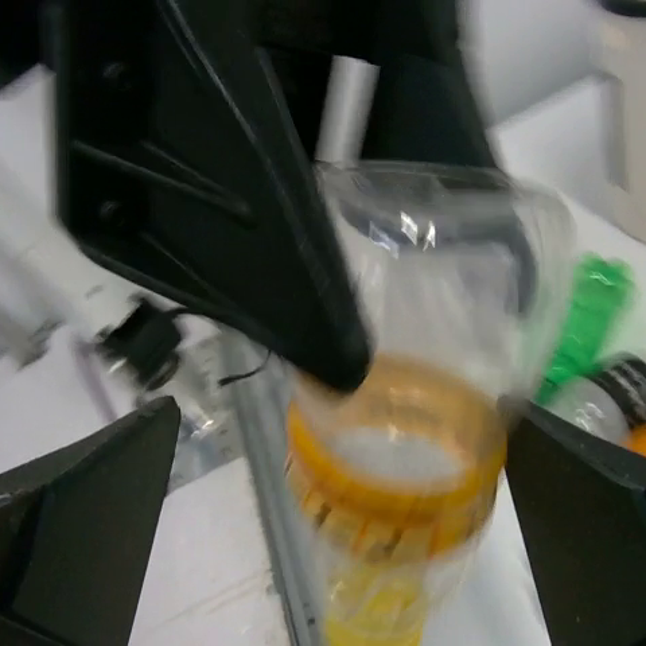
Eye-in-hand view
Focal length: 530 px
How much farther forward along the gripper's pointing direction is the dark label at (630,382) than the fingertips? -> 0.147 metres
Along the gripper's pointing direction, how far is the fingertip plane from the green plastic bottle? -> 0.261 metres
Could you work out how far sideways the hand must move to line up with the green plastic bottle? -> Right by 0.241 metres
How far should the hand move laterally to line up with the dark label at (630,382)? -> Right by 0.218 metres
